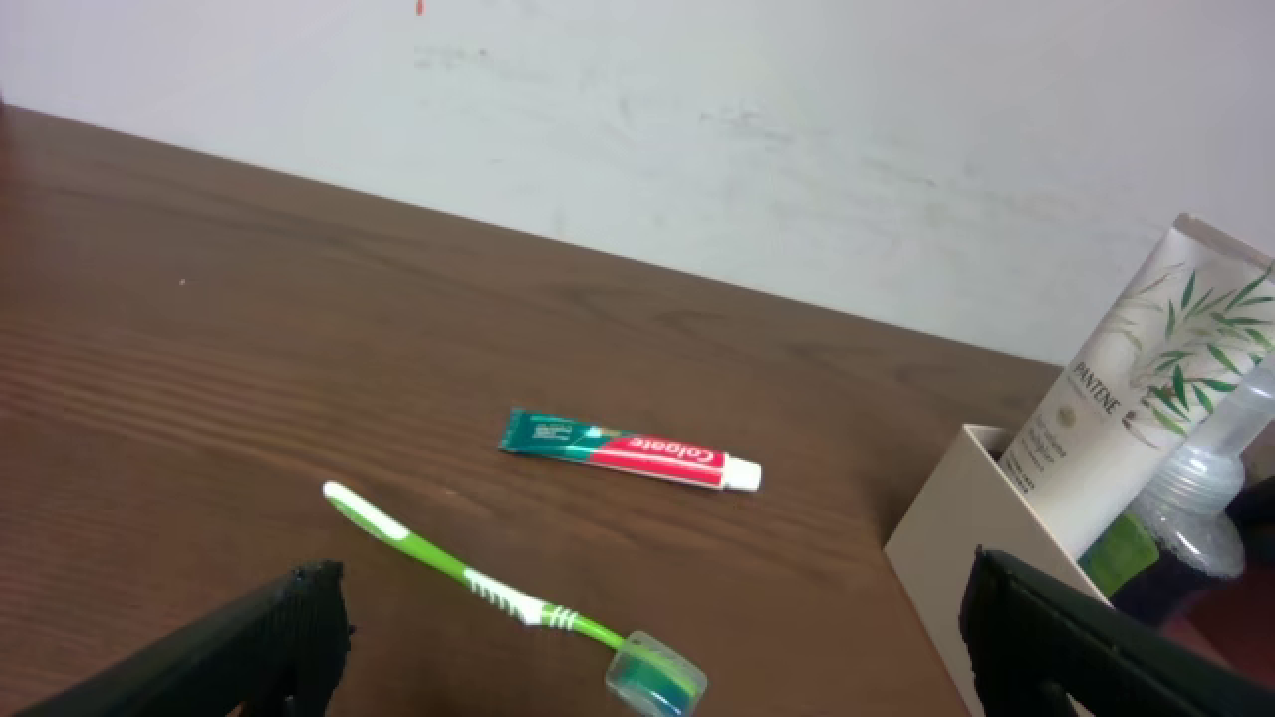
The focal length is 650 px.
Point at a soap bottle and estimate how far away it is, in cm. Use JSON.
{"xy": [1166, 554], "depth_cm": 26.1}
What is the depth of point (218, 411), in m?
0.333
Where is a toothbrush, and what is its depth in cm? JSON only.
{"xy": [658, 680], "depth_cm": 25.2}
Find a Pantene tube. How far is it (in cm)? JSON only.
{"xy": [1184, 335], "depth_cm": 23.6}
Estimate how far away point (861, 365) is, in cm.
55.1
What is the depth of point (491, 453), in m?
0.356
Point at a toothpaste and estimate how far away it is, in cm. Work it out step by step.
Location: (550, 437)
Edge pixels: (507, 429), (759, 480)
Span in pixels = sqrt((759 - 507)^2 + (480 - 429)^2) = 257 px
Actual span ≈ 14.6 cm
Distance from the camera = focal length * actual span / span in pixels = 650 * 14.6 / 257 = 36.9 cm
